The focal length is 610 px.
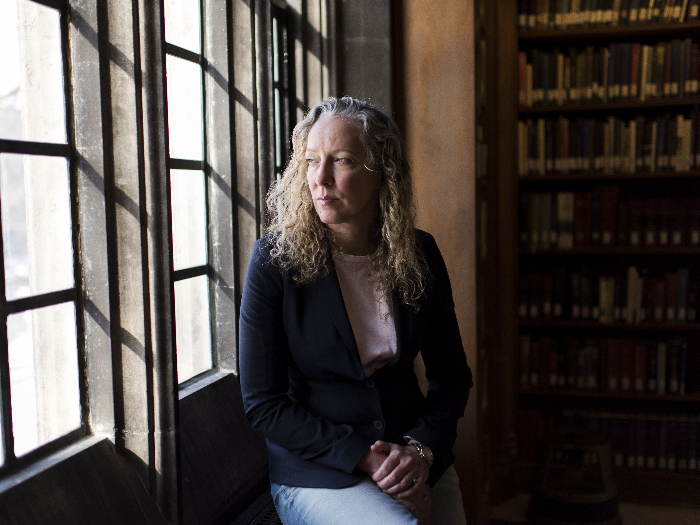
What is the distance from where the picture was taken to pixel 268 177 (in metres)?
1.94

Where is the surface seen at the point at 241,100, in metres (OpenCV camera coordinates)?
(-0.33, -0.49, 1.87)

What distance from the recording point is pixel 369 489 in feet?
4.21

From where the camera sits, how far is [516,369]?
3.47 meters

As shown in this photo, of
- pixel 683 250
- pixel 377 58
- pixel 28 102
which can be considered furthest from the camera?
pixel 683 250

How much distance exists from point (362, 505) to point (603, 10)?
308cm

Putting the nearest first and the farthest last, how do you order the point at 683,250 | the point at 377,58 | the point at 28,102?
1. the point at 28,102
2. the point at 377,58
3. the point at 683,250

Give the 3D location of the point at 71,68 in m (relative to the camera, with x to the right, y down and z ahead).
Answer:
(-0.60, -0.42, 1.32)

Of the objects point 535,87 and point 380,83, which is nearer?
point 380,83

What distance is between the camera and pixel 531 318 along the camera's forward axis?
351cm

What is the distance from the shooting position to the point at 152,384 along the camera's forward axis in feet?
4.54

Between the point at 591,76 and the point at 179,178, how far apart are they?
2.57 m

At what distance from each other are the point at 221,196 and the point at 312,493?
0.91 m

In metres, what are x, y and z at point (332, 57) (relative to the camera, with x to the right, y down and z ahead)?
(-0.06, -0.77, 2.30)

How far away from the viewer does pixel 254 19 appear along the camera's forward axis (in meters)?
1.84

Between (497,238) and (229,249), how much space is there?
1.94 metres

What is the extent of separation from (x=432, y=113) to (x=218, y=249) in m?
1.05

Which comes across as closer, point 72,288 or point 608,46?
point 72,288

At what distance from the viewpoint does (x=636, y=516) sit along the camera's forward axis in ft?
10.7

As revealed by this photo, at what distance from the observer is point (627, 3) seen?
3293 millimetres

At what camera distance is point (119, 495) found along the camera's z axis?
1311 mm

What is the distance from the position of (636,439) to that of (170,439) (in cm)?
289

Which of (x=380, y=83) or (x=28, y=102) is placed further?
(x=380, y=83)
